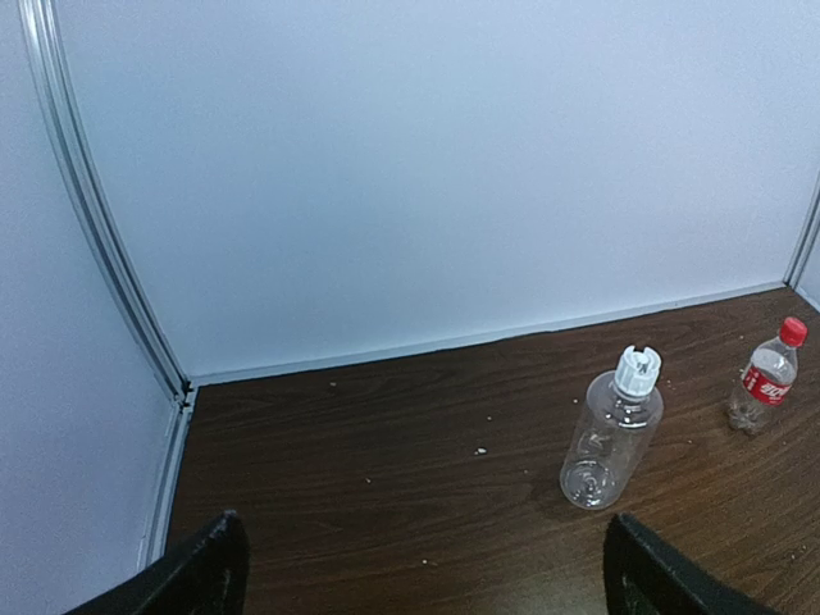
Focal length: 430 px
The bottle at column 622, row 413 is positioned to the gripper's right.
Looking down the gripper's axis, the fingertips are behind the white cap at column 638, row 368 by 19.4 cm.
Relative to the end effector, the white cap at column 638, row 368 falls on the right.
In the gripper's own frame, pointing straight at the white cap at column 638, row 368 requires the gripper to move down.
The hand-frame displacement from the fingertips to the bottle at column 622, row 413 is 15.5 cm to the right, 10.7 cm down and 19.0 cm forward.
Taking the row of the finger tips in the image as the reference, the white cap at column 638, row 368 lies above it.
